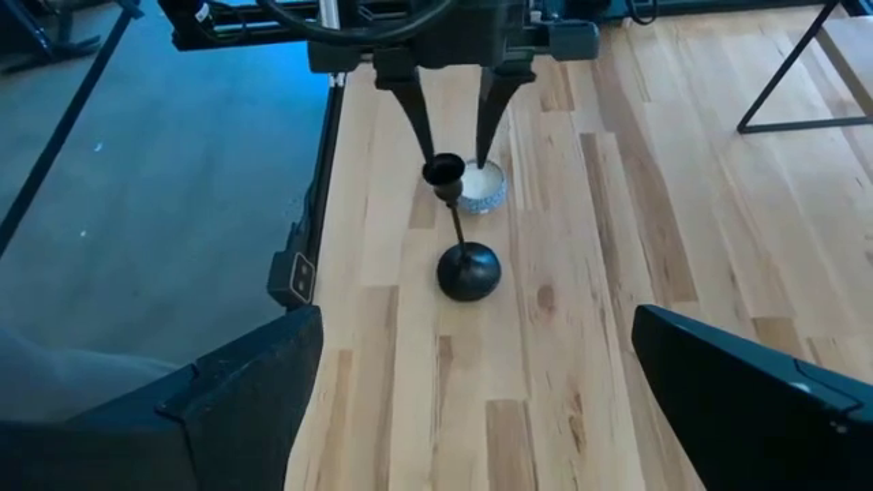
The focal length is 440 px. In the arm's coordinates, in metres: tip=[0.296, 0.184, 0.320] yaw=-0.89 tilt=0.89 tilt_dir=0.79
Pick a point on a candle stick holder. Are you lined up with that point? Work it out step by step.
Candle stick holder: pixel (468, 266)
Spot straight below the gripper: (509, 453)
Offset right in the picture: about -0.031 m
Offset up in the picture: about 0.177 m
Picture right, in the arm's axes = (cos(yaw), sin(yaw)) = (cos(-0.89), sin(-0.89)) = (0.629, -0.777)
Picture up, in the arm's axes = (-sin(yaw), cos(yaw)) = (0.777, 0.629)
Move = offset right * picture right + offset up * picture up = -0.031 * (0.629, -0.777) + 0.177 * (0.777, 0.629) = (0.118, 0.135) m
Goal = tip + move = (0.296, 0.184) + (0.118, 0.135) = (0.414, 0.319) m
Length of the move = sqrt(0.118^2 + 0.135^2) = 0.179 m
Lined up (within 0.02 m)? 0.179 >= 0.02, so no
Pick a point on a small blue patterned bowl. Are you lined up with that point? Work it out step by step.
Small blue patterned bowl: pixel (483, 197)
Spot straight below the gripper: (509, 453)
Offset right in the picture: about -0.011 m
Offset up in the picture: about 0.263 m
Picture right, in the arm's axes = (cos(yaw), sin(yaw)) = (cos(-0.89), sin(-0.89)) = (0.629, -0.777)
Picture up, in the arm's axes = (-sin(yaw), cos(yaw)) = (0.777, 0.629)
Move = offset right * picture right + offset up * picture up = -0.011 * (0.629, -0.777) + 0.263 * (0.777, 0.629) = (0.197, 0.174) m
Goal = tip + move = (0.296, 0.184) + (0.197, 0.174) = (0.493, 0.358) m
Length of the move = sqrt(0.197^2 + 0.174^2) = 0.263 m
Lined up (within 0.02 m)? 0.263 >= 0.02, so no
